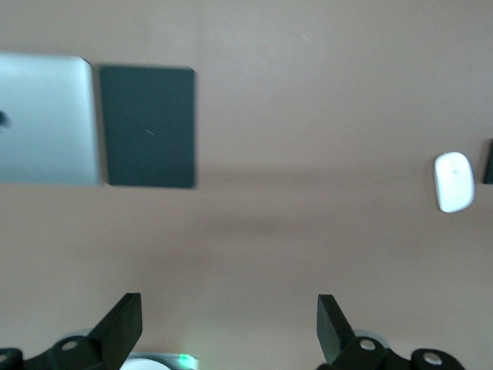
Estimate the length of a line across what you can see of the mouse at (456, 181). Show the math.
Real span ≈ 6.7 cm
Edge pixels: (435, 184), (473, 179)
Span in the image = sqrt((473 - 435)^2 + (184 - 179)^2) = 38 px
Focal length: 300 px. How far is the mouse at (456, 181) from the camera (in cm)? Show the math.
Depth = focal length * real span / span in the image = 300 * 6.7 / 38 = 52.9 cm
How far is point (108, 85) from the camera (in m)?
0.49
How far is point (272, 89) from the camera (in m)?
0.50
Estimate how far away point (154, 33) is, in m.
0.47
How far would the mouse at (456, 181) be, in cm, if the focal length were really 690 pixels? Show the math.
Depth = focal length * real span / span in the image = 690 * 6.7 / 38 = 121.7 cm
